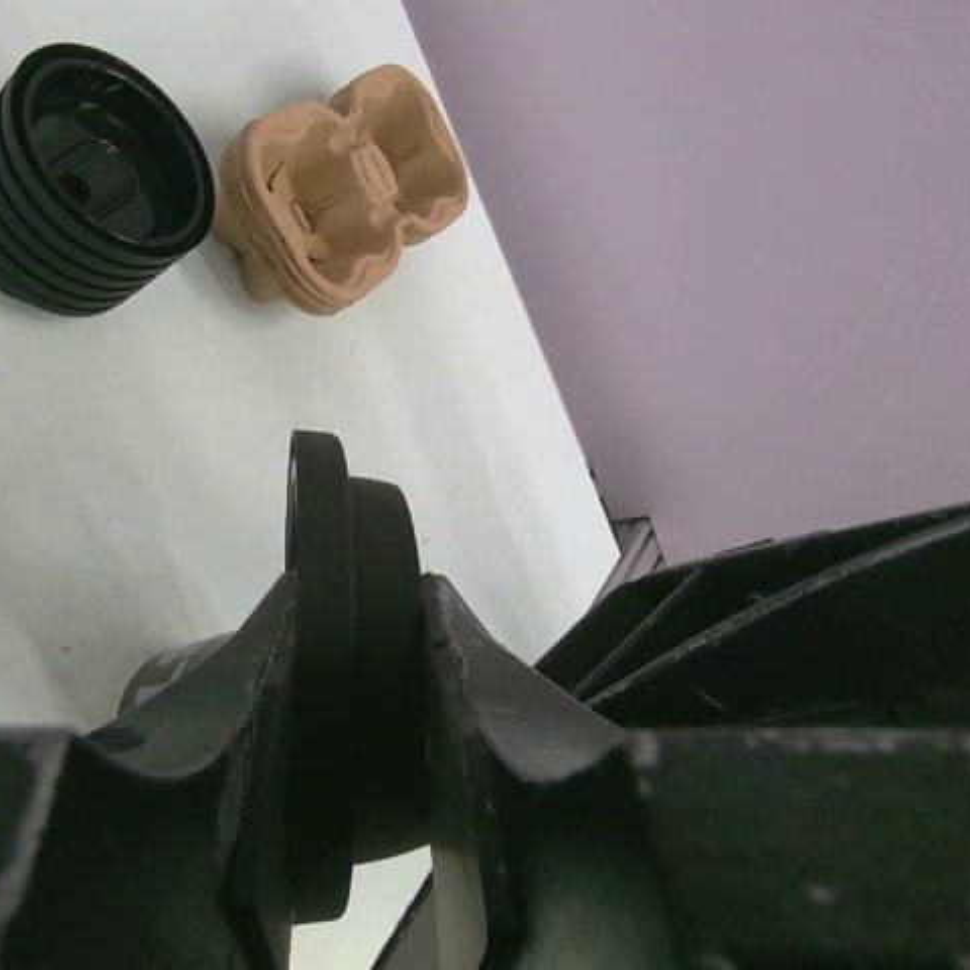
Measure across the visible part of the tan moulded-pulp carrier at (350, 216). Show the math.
Real span ≈ 10.4 cm
Endpoints: (294, 105), (383, 282)
Span in pixels = √((383 − 294)² + (282 − 105)²) = 198 px
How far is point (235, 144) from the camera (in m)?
0.40
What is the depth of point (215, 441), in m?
0.42
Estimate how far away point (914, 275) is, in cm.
62.4
